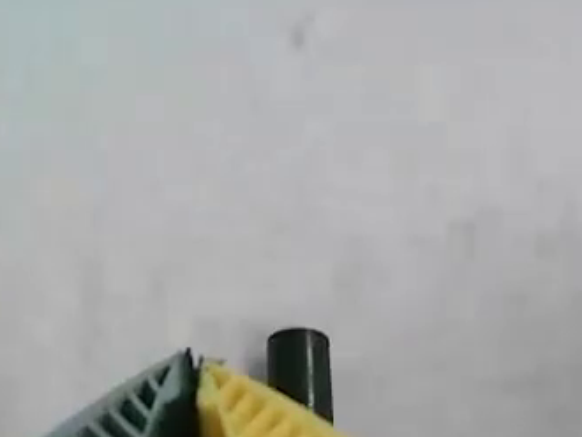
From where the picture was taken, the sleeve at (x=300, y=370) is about 223 mm away.
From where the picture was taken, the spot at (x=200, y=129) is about 290 mm away.
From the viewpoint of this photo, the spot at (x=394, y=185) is 279 mm away.
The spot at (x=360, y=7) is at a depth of 333 mm.
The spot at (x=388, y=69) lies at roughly 312 mm from the camera.
